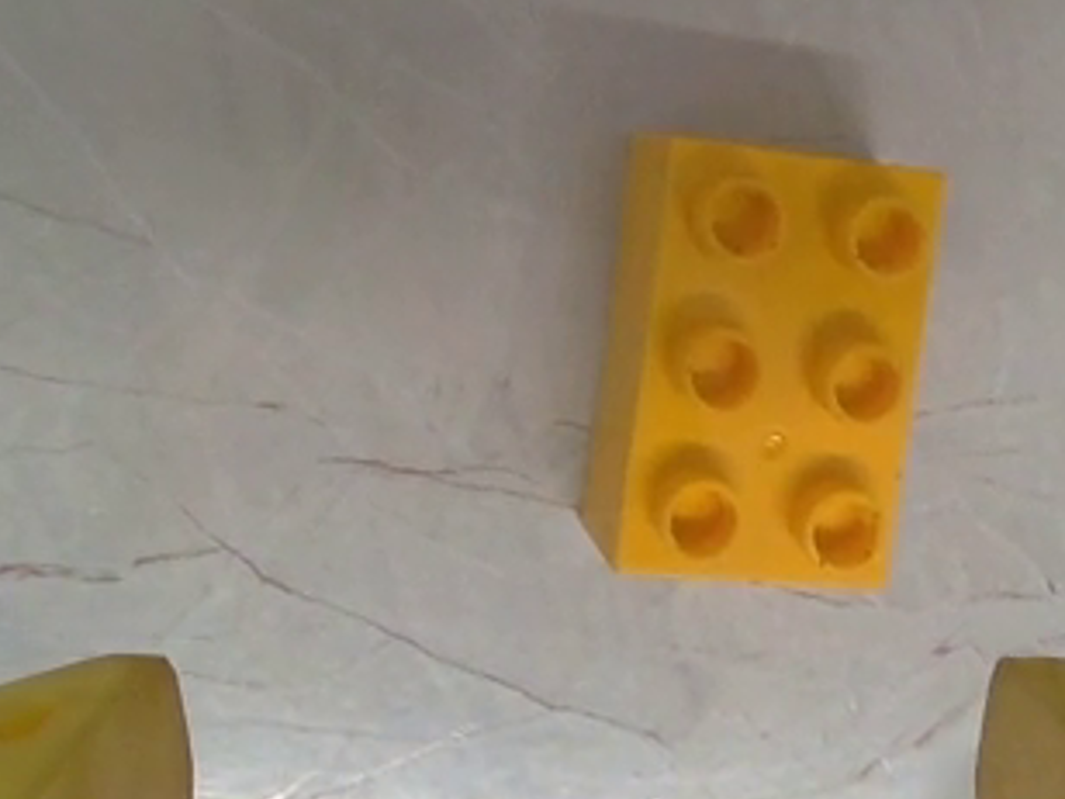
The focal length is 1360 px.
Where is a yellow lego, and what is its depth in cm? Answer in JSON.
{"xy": [776, 268], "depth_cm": 14.7}
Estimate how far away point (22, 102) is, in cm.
14.9
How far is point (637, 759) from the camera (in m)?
0.169
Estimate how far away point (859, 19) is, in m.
0.166
